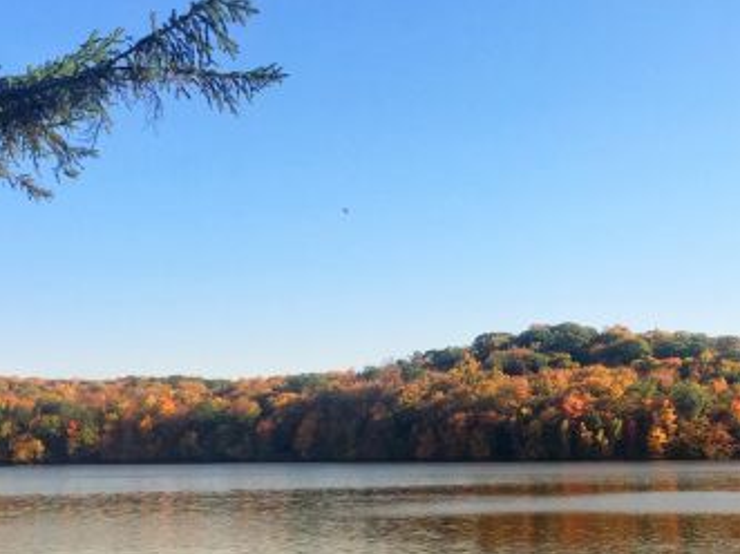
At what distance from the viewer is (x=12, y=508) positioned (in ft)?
217

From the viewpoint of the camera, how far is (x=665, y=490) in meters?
74.9

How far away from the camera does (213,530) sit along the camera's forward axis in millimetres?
49445

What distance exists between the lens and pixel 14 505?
224 ft

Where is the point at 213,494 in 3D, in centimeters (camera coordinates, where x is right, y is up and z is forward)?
(-1093, -1535, 7972)

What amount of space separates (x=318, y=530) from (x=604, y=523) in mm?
12793

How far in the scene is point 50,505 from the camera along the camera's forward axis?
67.9m

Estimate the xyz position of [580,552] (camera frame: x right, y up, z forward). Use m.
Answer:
(7.33, -9.67, 38.36)

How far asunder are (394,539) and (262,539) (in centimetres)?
535

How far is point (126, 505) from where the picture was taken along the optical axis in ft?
223

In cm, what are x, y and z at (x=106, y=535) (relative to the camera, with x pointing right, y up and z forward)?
(-1094, -1080, 4767)

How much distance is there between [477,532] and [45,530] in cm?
1867

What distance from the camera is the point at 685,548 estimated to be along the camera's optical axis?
38966 millimetres

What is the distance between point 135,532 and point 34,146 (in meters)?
42.2

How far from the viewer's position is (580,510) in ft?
191

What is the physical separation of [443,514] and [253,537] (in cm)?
1372

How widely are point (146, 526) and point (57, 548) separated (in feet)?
36.4

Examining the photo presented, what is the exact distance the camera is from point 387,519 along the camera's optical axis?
178 ft
